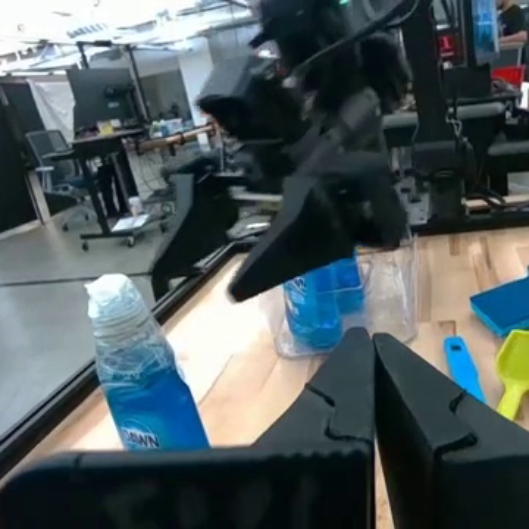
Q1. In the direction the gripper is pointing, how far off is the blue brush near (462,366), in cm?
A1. Still 23.8 cm.

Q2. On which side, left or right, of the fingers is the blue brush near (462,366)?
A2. Right, judging by the image.

